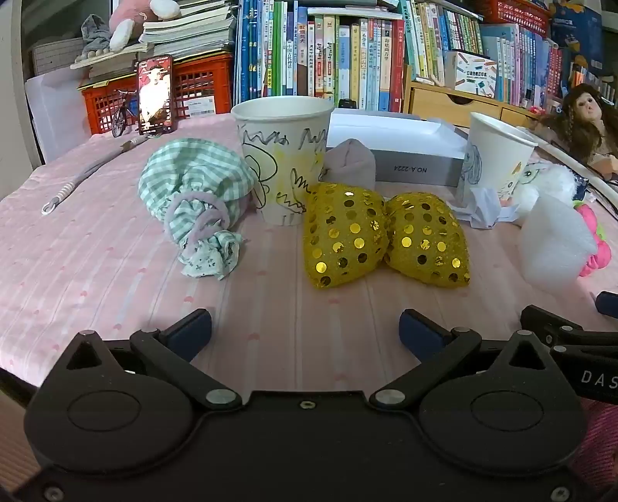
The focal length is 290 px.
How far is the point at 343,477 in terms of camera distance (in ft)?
0.121

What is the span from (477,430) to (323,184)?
17.4cm

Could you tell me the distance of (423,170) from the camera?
0.277 meters

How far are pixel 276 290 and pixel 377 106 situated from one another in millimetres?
559

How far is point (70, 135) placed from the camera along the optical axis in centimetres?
44.7

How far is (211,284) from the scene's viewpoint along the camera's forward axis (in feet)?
0.561

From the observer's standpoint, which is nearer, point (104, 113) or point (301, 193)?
point (301, 193)

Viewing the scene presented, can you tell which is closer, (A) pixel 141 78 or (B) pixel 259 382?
(B) pixel 259 382

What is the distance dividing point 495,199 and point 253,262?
0.204 metres

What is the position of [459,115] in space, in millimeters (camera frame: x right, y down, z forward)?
(336, -283, 531)

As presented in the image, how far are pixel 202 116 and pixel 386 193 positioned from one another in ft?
1.461

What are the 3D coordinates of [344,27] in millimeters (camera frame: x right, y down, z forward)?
(80, -462, 489)

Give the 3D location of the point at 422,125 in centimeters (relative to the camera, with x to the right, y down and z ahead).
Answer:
(20.1, -20.6, 44.8)

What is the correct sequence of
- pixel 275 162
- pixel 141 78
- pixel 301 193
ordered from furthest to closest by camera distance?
pixel 141 78 → pixel 301 193 → pixel 275 162

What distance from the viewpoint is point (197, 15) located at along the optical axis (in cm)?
39.5

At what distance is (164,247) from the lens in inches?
7.76

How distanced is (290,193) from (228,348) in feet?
0.383

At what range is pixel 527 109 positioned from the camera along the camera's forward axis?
0.512 m

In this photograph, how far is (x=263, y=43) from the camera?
0.468 m

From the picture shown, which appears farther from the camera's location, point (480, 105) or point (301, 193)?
point (480, 105)

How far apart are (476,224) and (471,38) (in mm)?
600

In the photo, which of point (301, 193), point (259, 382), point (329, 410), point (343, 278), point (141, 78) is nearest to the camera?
point (329, 410)

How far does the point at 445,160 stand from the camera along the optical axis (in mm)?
267
